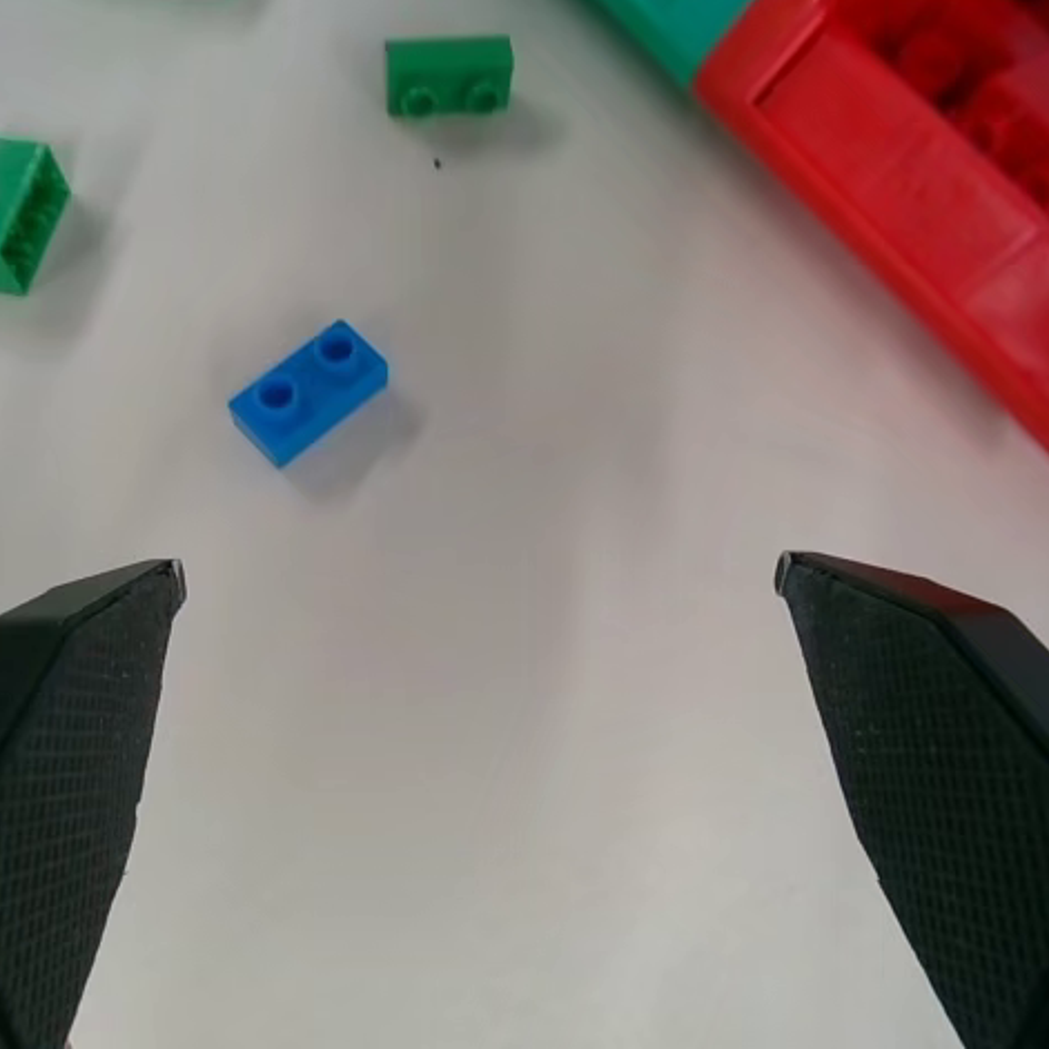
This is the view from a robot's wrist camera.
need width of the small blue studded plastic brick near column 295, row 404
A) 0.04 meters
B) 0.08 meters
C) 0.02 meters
C

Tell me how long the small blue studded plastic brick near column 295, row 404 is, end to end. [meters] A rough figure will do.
0.03 meters

